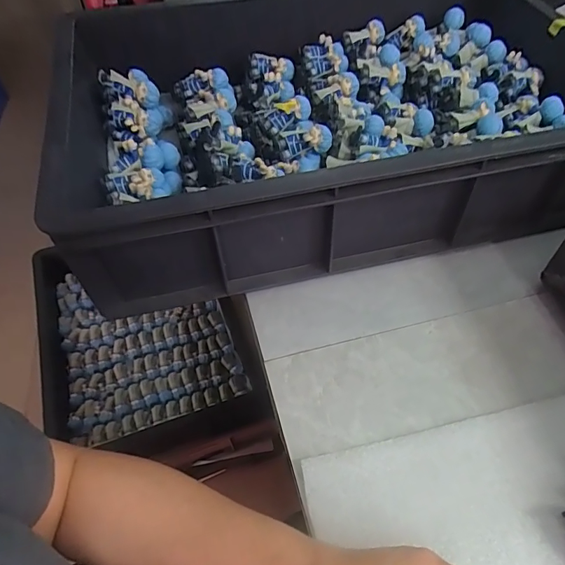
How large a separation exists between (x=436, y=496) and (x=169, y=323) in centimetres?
78.8

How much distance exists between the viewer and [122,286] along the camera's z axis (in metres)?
0.40

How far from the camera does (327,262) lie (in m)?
0.43

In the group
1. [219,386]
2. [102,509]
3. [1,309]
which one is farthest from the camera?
[1,309]

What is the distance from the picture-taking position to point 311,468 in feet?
0.98

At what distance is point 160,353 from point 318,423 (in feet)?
2.19

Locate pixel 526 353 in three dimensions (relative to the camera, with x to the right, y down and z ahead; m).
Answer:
(0.221, 0.065, 0.368)

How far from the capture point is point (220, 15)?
612mm

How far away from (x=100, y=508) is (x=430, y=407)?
0.847 ft

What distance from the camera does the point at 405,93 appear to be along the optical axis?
0.58 m

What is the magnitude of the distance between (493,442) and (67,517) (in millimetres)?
312

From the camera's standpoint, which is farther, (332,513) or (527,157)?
(527,157)

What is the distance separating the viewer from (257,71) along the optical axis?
600mm

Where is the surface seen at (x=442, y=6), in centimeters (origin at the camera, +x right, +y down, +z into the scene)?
(23.7, -39.8, 66.3)

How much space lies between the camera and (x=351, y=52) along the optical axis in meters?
0.61

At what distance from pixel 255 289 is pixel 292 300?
0.04 metres

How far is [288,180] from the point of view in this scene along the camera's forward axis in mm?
342

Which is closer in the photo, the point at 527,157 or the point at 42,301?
the point at 527,157

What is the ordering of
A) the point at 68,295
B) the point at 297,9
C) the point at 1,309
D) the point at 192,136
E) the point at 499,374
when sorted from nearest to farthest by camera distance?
the point at 499,374 < the point at 192,136 < the point at 297,9 < the point at 68,295 < the point at 1,309

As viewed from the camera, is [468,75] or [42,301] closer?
[468,75]

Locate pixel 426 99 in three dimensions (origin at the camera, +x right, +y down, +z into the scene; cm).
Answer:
(18.4, -22.9, 56.2)

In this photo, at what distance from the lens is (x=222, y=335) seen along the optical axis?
0.95 m

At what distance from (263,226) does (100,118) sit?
0.28 m
